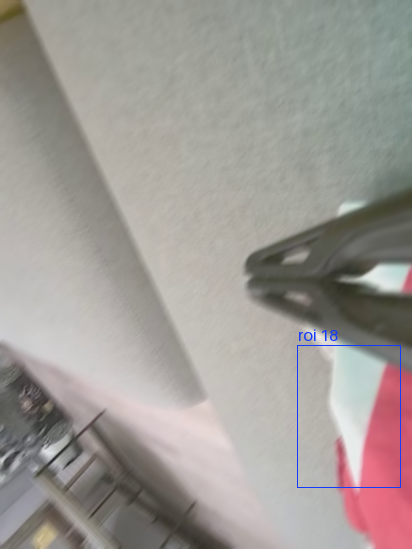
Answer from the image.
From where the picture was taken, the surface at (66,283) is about 0.532m away.
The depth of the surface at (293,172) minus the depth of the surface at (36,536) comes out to -2.553m.
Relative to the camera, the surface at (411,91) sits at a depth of 0.138m.
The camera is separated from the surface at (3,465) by 3.199m.
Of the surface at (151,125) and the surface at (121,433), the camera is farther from the surface at (121,433).
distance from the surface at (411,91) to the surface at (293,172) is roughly 0.061m
